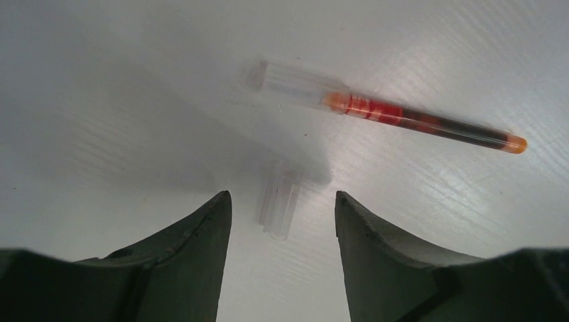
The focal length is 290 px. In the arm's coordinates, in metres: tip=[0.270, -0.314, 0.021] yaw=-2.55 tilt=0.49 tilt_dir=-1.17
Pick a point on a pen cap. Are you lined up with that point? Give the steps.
Pen cap: at (299, 87)
Where the gripper would land: (281, 188)
Gap right in the picture ~ 0.010 m
Gap up in the picture ~ 0.054 m
Picture right, in the arm's axes = (cos(yaw), sin(yaw)) = (cos(-2.55), sin(-2.55)) = (-0.830, -0.558)
Picture up, in the arm's axes = (-sin(yaw), cos(yaw)) = (0.558, -0.830)
Move = gap right * picture right + gap up * picture up = 0.010 * (-0.830, -0.558) + 0.054 * (0.558, -0.830) = (0.022, -0.050) m
Target = tip + move = (0.270, -0.314) + (0.022, -0.050) = (0.292, -0.364) m
Length of the move = sqrt(0.022**2 + (-0.050)**2) = 0.055 m
Lined up (within 0.02 m)? 0.055 >= 0.02, so no
